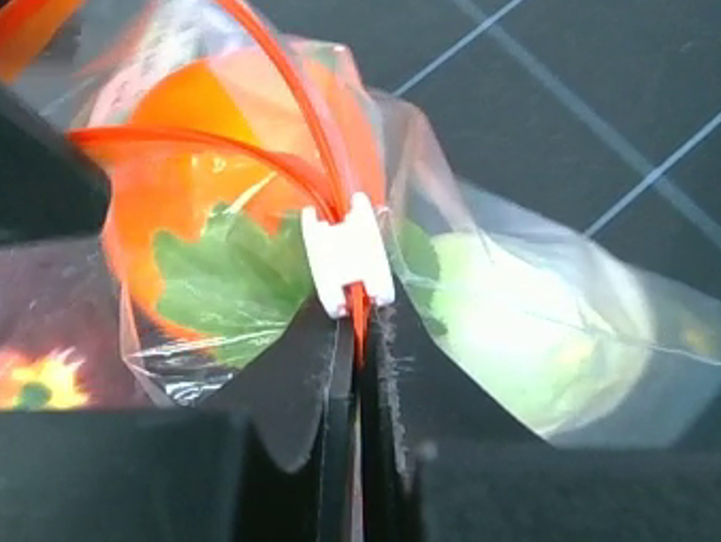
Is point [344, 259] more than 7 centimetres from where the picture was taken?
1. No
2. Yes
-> 2
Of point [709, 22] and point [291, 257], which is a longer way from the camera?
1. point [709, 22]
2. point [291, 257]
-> 1
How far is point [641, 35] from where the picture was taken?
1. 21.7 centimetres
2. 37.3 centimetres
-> 2
